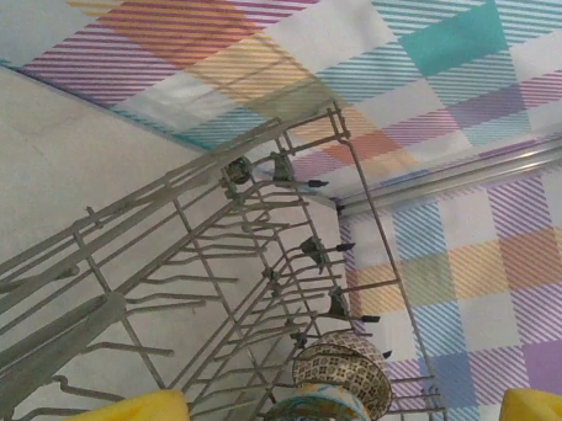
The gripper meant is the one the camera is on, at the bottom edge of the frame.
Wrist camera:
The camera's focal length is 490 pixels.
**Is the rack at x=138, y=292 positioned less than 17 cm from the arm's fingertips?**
no

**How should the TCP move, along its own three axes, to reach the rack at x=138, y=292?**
17.8 cm to the left / 16.4 cm down / 29.4 cm forward

